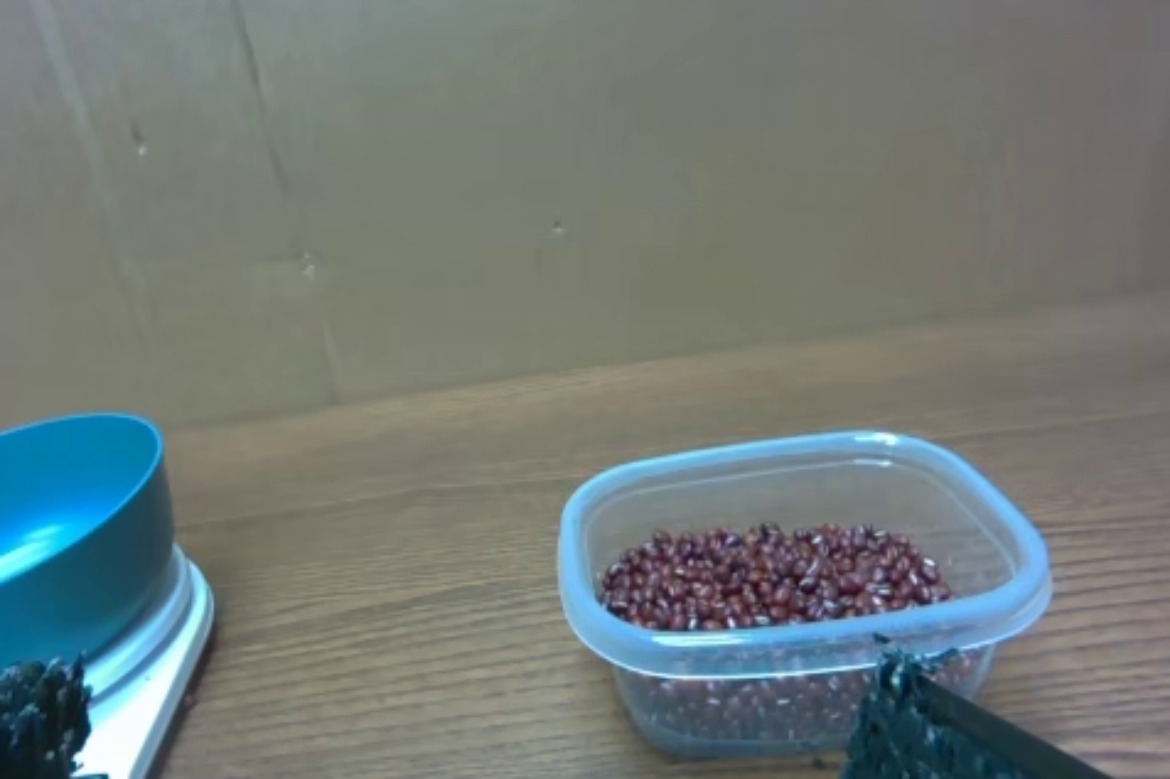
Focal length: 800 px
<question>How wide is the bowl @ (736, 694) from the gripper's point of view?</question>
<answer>15.1 cm</answer>
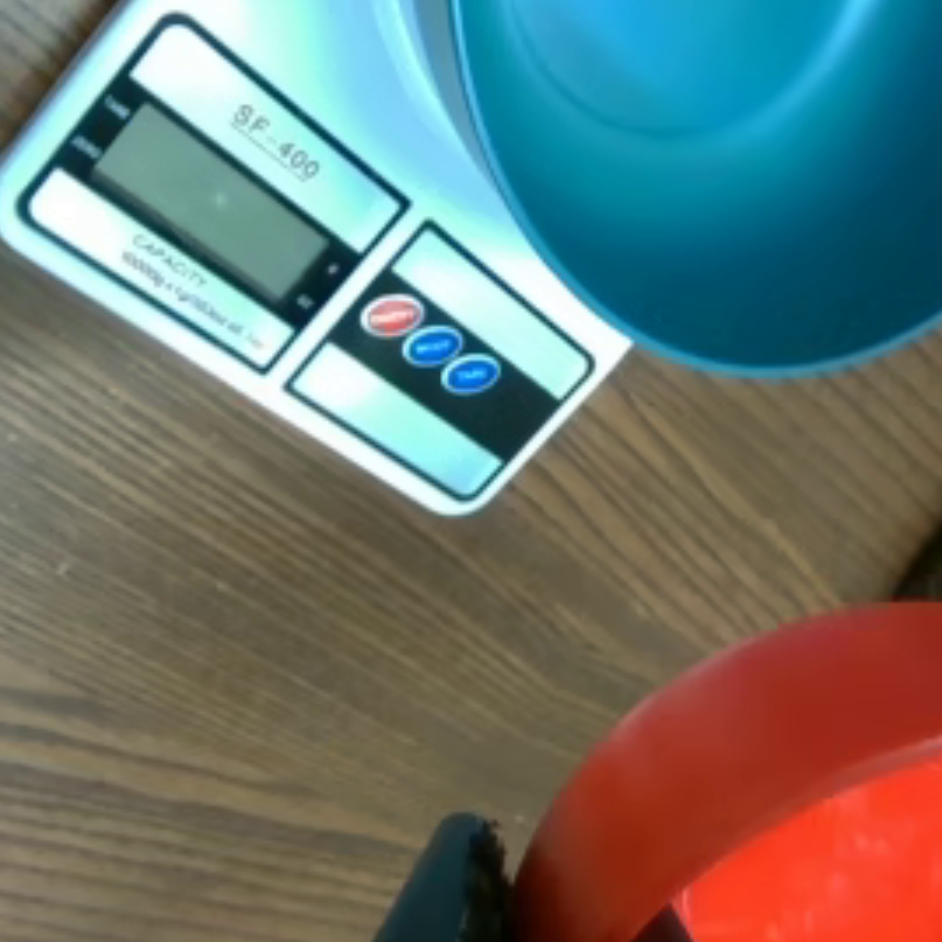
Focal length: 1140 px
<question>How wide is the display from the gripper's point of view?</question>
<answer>2.0 cm</answer>
